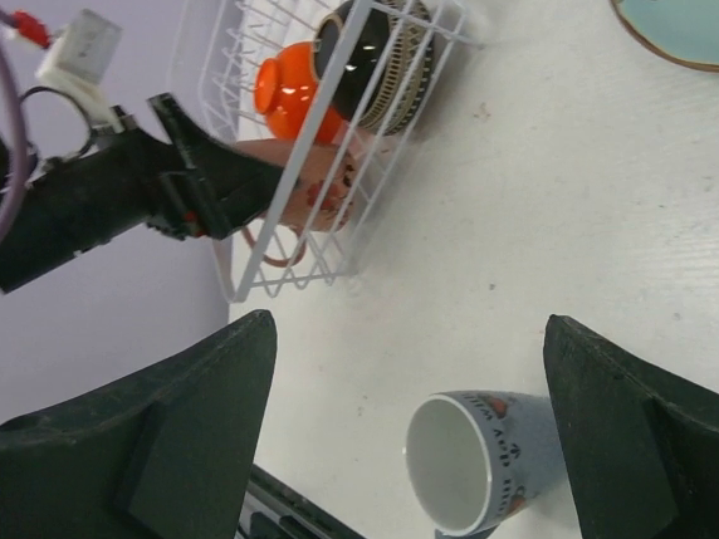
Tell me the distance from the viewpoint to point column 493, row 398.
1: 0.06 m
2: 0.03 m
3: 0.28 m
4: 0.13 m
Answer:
3: 0.28 m
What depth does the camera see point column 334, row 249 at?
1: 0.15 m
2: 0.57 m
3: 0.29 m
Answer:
2: 0.57 m
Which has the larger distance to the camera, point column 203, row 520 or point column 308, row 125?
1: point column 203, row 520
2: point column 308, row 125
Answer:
2: point column 308, row 125
